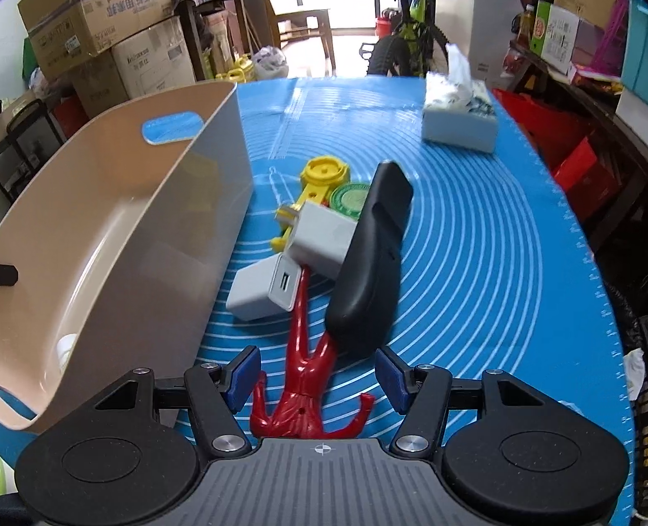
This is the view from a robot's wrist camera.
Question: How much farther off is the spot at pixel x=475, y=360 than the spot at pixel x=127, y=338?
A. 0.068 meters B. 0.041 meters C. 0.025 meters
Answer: A.

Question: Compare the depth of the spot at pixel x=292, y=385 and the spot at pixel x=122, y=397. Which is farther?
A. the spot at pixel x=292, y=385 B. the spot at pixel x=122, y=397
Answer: A.

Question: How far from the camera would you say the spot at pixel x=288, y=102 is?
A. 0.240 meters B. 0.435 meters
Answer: B.

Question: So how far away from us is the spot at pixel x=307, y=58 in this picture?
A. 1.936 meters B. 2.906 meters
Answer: A.

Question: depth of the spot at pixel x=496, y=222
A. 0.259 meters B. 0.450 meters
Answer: A.

